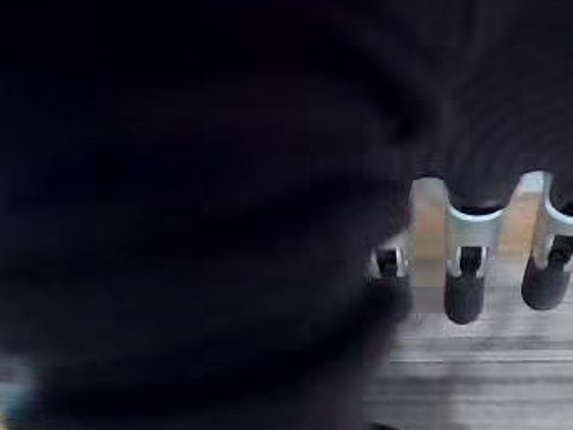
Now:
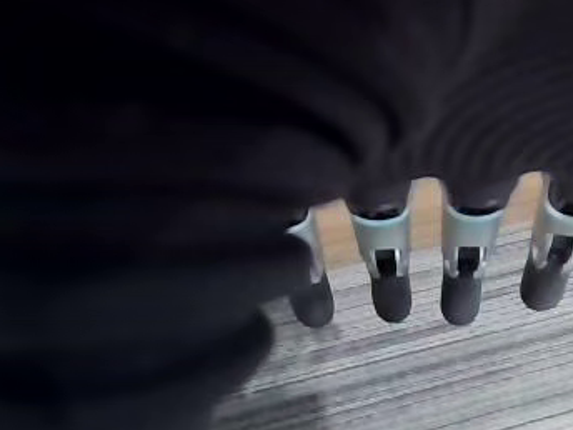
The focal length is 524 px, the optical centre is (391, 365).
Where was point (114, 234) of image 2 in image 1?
on the gripper
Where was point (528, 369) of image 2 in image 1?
out of view
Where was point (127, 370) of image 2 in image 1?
on the gripper
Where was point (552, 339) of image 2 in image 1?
out of view
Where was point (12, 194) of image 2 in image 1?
on the gripper
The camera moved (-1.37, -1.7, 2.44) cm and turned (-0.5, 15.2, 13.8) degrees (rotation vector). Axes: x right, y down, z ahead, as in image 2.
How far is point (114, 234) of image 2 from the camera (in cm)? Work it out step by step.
Same point in image 1: it moves with the camera, so can't triangulate
Estimated depth: about 5.7 cm
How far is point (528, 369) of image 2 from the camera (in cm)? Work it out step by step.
Same point in image 1: out of view, so can't triangulate
Estimated depth: about 60.9 cm
